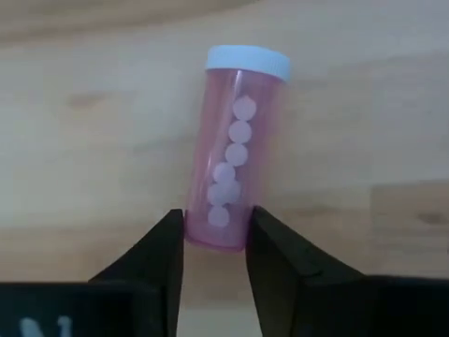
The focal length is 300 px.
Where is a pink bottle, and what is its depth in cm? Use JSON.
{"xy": [238, 140], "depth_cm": 9.5}
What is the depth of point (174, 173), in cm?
11.3
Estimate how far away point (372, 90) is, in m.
0.100
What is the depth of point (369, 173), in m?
0.103
